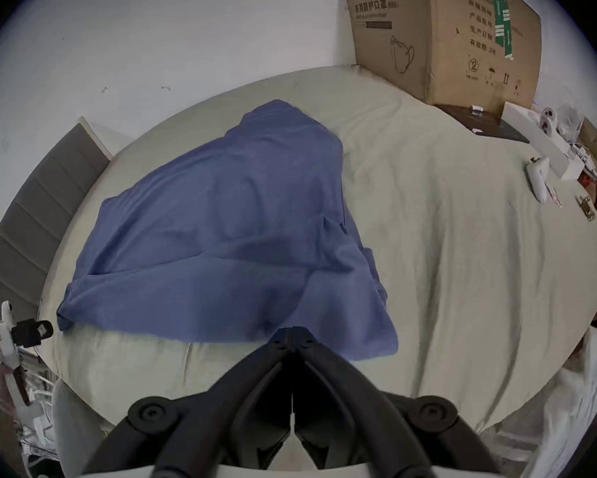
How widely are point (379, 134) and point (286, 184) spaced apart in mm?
203

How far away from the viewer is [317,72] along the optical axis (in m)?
0.648

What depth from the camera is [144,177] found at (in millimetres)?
394

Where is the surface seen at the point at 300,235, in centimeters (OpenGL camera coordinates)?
(0.2, 0.3, -19.8)

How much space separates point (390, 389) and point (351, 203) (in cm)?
19.7

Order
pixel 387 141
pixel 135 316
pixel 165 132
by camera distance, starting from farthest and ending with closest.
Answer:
pixel 165 132 → pixel 387 141 → pixel 135 316

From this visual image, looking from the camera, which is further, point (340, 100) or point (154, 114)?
point (154, 114)

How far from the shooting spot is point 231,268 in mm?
193

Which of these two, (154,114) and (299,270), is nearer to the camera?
(299,270)

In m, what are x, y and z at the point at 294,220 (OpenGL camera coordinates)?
(-0.004, 0.020, -0.213)

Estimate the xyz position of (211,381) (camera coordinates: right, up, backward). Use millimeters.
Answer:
(-83, -137, -150)

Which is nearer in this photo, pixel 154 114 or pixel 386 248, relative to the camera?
pixel 386 248

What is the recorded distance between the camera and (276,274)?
0.181 metres

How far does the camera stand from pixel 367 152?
11.17 inches

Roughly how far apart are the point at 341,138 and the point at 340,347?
1.025 ft

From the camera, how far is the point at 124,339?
0.610 ft

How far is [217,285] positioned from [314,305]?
97 millimetres

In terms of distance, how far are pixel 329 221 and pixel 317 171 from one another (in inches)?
3.30

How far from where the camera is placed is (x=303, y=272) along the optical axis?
17.8 centimetres

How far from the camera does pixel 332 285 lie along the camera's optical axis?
165mm

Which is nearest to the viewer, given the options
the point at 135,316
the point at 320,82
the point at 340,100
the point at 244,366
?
the point at 244,366

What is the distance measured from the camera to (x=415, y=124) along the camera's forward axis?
0.318 metres

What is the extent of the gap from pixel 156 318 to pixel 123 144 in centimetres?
130.6
